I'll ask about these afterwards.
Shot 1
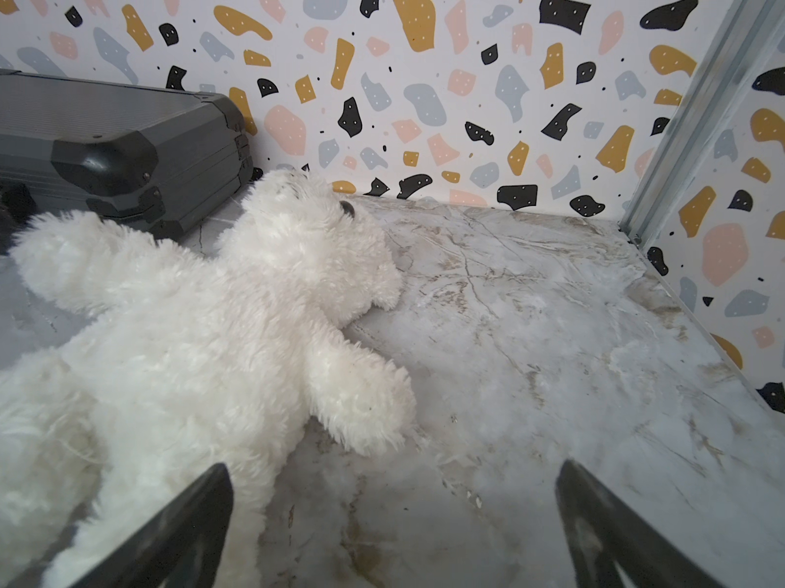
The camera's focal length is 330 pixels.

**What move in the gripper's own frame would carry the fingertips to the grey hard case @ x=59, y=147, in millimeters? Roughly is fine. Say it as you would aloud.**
left two hundred fifty-two millimetres; up sixty-five millimetres; forward two hundred thirteen millimetres

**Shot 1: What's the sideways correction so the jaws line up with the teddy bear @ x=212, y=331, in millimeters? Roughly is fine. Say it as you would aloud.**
left eighty-three millimetres

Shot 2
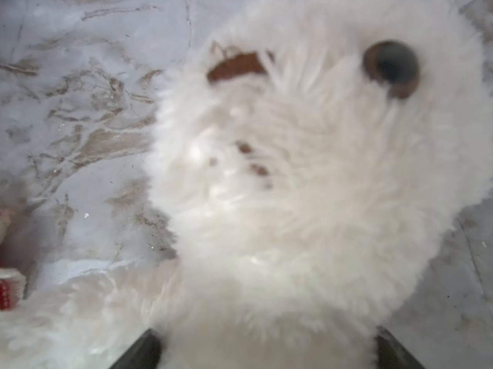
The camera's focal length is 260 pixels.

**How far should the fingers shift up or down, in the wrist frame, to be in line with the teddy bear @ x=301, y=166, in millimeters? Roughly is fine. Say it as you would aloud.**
up sixty-two millimetres

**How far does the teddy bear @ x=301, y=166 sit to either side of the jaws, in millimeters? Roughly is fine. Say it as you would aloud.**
right eleven millimetres

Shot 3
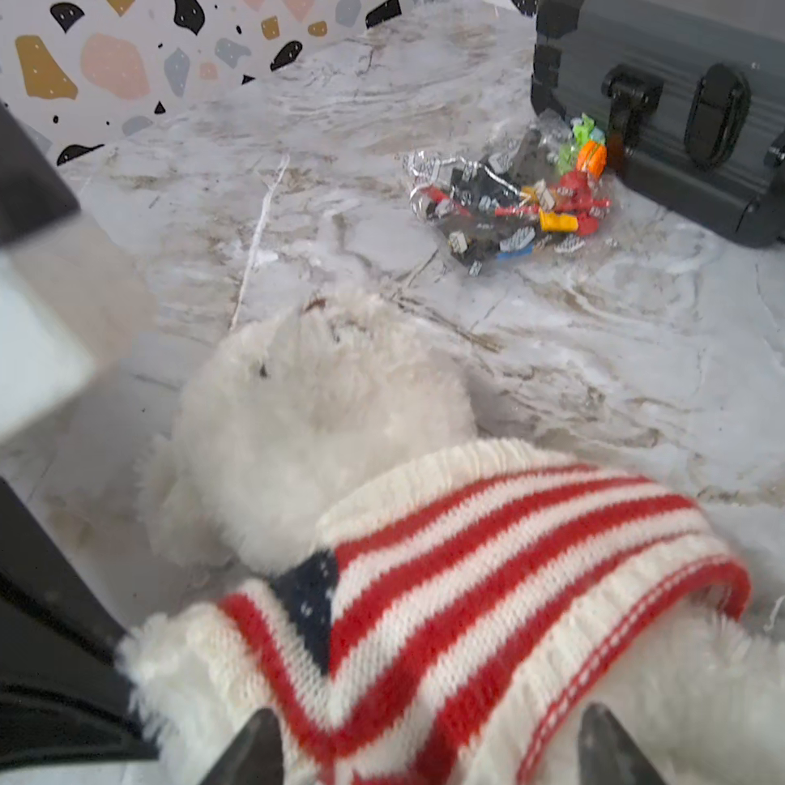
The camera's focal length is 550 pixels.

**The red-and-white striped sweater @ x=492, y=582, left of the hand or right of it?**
right

